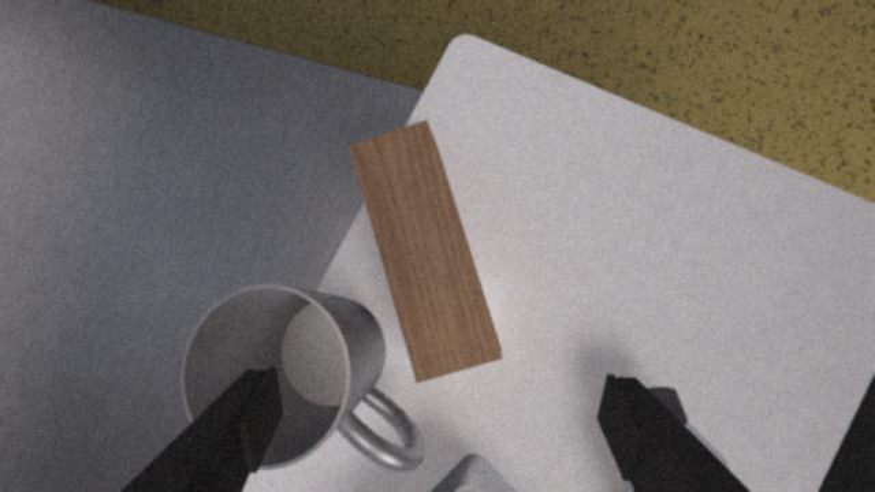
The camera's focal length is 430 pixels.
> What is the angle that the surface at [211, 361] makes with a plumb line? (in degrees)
3°
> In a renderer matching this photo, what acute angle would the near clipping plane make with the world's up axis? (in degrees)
80°
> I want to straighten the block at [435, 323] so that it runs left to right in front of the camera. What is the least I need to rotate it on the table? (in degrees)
73°
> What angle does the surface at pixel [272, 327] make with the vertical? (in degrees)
4°
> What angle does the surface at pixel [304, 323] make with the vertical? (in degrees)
90°
